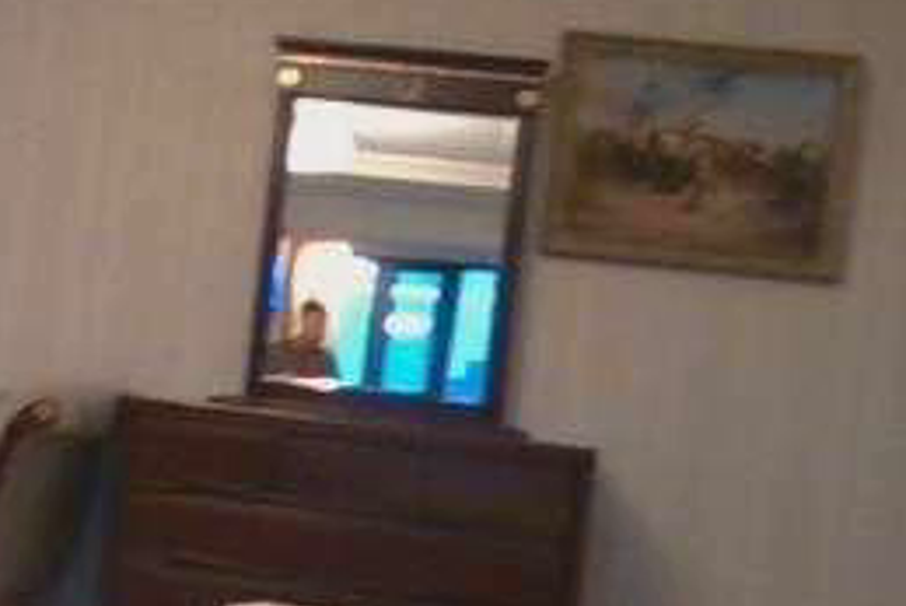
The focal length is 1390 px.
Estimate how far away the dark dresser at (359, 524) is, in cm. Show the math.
Actual size ≈ 109.1 cm
Edge pixels: (116, 508), (581, 539)
Size in pixels = √((581 - 116)² + (539 - 508)²) = 466 px
Distance from the camera = focal length × actual size / size in pixels = 1390 × 109.1 / 466 = 325.4 cm
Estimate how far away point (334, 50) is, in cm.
370.5
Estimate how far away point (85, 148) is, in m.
3.821
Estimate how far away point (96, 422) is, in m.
3.279
